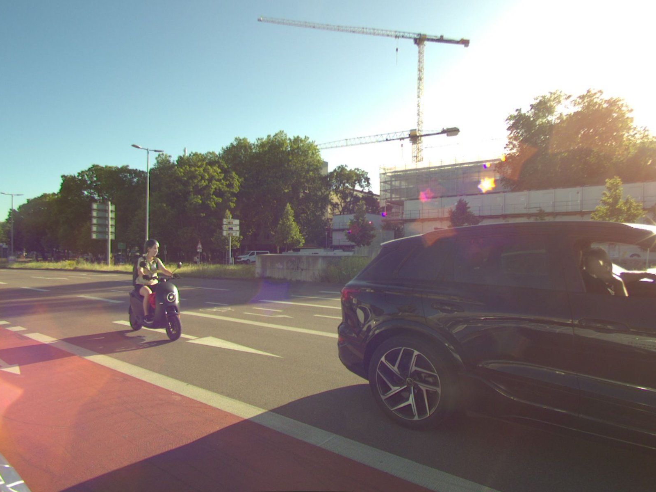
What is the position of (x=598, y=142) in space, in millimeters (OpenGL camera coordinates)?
(32773, 12205, -51689)

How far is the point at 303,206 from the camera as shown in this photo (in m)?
79.4

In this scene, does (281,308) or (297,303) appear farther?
(297,303)

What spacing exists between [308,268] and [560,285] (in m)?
14.2

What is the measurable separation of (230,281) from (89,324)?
11.2 metres

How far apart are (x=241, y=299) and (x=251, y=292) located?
69.4 inches

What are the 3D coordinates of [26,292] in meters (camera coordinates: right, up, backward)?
(-11.66, -1.76, -15.18)

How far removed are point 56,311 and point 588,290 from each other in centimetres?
1135

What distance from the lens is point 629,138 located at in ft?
156

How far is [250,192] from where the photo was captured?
229 feet

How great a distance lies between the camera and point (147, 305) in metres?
6.91

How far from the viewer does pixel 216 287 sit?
1657cm

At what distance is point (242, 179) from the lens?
7039 cm

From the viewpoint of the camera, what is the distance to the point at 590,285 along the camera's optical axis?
8.94 feet

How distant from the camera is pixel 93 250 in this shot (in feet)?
225

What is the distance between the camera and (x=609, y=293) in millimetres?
2817

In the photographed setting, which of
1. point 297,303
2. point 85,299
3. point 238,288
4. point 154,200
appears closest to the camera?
point 297,303

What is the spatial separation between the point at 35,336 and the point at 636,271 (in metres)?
8.62

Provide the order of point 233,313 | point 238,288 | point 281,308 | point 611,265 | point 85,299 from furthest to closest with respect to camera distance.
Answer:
point 238,288 → point 85,299 → point 281,308 → point 233,313 → point 611,265

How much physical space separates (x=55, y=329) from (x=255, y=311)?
4.13 m

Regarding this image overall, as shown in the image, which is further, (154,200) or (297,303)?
(154,200)

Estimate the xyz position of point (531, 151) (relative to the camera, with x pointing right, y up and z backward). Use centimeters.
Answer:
(2590, 1171, -5384)

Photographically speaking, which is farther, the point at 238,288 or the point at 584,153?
the point at 584,153
